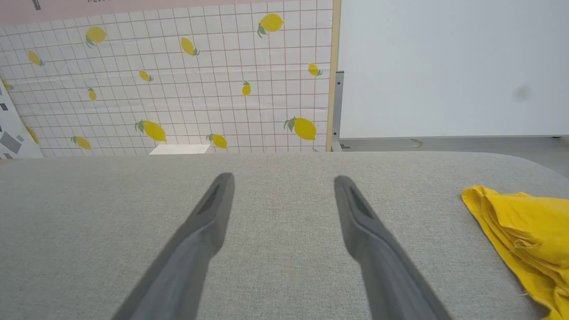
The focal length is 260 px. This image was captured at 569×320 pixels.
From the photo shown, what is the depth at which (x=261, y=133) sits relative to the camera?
0.973m

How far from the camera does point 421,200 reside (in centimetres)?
32.4

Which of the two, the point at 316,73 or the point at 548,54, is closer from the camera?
the point at 316,73

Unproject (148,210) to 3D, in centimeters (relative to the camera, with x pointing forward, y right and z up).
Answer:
(31.6, -17.2, -6.5)

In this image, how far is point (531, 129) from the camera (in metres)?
1.103

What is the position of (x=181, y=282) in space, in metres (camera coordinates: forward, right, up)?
(0.063, -0.026, -0.031)

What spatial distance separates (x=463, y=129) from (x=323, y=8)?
80.9 cm

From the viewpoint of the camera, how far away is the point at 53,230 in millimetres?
288

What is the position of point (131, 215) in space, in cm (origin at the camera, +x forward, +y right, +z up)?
(30.8, -19.0, -6.9)

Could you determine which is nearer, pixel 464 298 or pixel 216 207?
pixel 216 207

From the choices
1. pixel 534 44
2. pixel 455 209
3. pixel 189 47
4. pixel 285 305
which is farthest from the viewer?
pixel 534 44

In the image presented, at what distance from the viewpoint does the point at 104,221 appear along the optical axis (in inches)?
11.80

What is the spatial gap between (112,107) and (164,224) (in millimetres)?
880

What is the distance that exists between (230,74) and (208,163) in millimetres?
536

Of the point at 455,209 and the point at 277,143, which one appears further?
the point at 277,143

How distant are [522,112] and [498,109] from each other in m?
0.107

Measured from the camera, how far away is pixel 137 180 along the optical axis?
15.02 inches

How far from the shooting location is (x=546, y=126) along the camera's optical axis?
1.091 m

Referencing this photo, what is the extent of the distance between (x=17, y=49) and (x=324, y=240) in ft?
4.152

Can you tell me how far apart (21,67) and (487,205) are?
1.408 m

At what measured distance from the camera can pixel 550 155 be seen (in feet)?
3.612

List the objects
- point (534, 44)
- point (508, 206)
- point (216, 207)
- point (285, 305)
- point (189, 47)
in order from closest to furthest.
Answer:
point (216, 207) < point (285, 305) < point (508, 206) < point (189, 47) < point (534, 44)

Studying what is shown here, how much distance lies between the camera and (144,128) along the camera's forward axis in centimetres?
98.7
